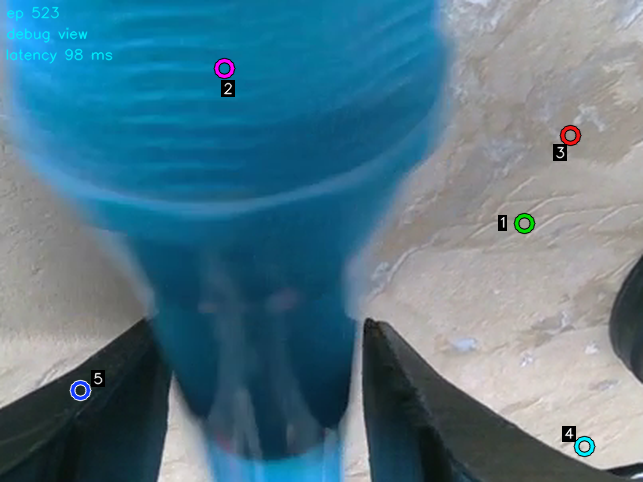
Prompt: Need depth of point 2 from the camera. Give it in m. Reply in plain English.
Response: The z-distance from the camera to point 2 is 0.100 m.

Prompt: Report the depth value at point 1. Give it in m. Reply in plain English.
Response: Seen from the camera, point 1 lies at a depth of 0.154 m.

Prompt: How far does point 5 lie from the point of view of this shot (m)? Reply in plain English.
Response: In this image, the depth of point 5 is roughly 0.097 m.

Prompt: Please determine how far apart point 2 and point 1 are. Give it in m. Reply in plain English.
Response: Measured point to point, point 2 and point 1 are 0.083 m apart.

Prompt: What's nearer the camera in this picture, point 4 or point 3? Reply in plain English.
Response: Of point 3 and point 4, the one nearer the lens is point 3.

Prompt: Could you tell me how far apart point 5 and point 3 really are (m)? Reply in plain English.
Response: The Euclidean distance from point 5 to point 3 measures 0.102 m.

